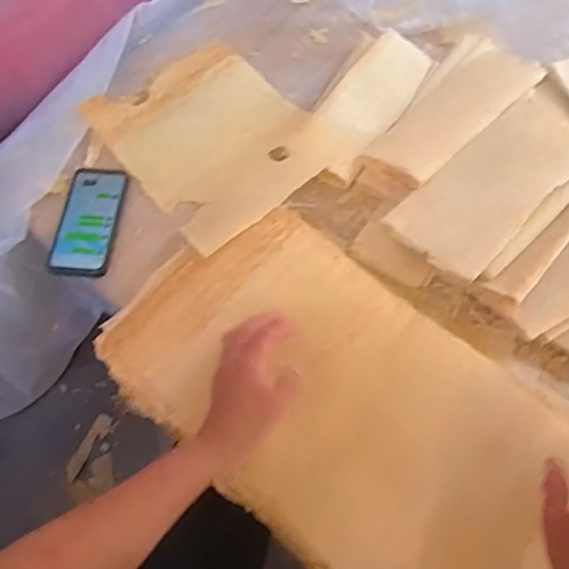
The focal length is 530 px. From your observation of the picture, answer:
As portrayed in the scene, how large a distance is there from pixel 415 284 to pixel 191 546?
40.7cm

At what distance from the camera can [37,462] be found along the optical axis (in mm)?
1097

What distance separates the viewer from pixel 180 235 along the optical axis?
70.3cm

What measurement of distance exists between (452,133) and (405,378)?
345mm

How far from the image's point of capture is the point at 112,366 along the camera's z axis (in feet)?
2.008

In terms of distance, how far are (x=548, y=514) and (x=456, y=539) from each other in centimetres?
9.5

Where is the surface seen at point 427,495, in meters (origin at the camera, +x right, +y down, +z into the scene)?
(0.144, 0.213, 0.534)

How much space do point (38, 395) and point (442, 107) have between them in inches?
37.51

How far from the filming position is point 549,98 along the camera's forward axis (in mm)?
785

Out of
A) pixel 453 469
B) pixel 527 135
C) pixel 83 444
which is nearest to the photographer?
pixel 453 469

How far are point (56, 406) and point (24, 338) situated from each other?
1.357ft

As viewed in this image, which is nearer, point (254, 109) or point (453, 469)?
point (453, 469)

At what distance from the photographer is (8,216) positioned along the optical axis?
0.721 m

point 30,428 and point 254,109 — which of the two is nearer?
point 254,109

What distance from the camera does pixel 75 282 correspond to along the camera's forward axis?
784mm

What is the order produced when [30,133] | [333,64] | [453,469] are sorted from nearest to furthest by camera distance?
[453,469]
[30,133]
[333,64]

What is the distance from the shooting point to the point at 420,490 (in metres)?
0.536

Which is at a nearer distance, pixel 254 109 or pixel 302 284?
pixel 302 284

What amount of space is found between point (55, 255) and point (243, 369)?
34.4cm

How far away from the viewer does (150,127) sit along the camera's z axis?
0.795m

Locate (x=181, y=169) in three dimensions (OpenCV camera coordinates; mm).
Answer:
(-152, -170, 777)

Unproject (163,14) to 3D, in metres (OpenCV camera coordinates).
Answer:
(-0.195, -0.435, 0.851)

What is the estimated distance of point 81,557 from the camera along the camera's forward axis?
401 millimetres
